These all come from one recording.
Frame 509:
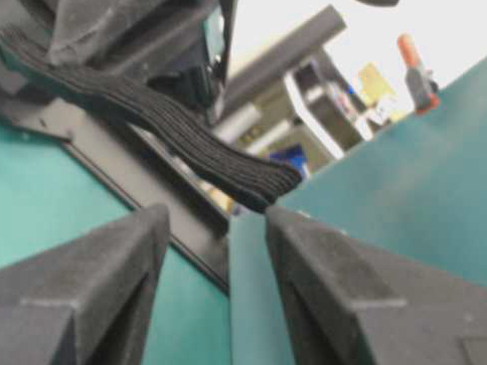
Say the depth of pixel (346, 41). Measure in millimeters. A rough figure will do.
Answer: ~3007 mm
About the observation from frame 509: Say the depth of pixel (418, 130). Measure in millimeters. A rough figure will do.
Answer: ~799 mm
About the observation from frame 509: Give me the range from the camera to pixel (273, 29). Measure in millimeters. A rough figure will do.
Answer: ~2841 mm
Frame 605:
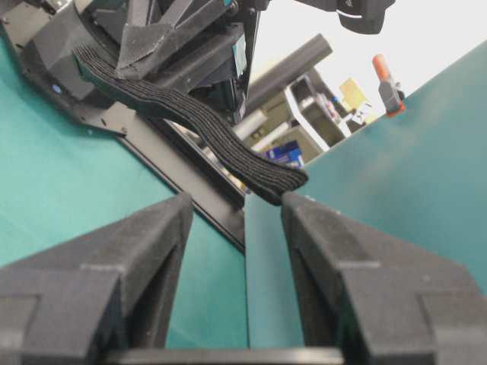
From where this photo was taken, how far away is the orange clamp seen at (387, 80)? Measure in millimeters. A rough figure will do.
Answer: ~838 mm
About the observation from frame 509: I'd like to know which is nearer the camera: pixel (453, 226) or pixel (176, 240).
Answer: pixel (453, 226)
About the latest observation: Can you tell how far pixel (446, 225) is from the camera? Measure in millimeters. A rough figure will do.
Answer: ~572 mm
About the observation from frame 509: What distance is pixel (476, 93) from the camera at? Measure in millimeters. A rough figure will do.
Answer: ~768 mm
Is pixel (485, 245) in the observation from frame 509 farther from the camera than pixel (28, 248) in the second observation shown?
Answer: yes
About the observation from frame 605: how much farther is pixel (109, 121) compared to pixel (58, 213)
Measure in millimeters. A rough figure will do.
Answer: ~178 mm
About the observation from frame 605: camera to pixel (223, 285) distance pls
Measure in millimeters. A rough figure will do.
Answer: ~723 mm
